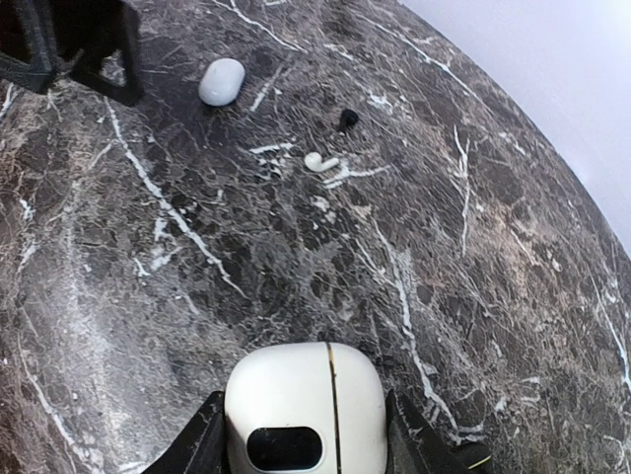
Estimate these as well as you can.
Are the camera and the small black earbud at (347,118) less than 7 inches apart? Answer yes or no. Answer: No.
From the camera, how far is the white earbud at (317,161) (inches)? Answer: Approximately 11.1 inches.
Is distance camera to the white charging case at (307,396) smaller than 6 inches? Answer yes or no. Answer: Yes.
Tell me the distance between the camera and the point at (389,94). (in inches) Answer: Approximately 14.2 inches.
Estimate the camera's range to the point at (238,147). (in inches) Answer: Approximately 11.5 inches.
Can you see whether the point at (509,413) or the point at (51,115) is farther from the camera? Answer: The point at (51,115).
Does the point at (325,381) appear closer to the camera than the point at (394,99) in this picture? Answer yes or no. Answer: Yes.
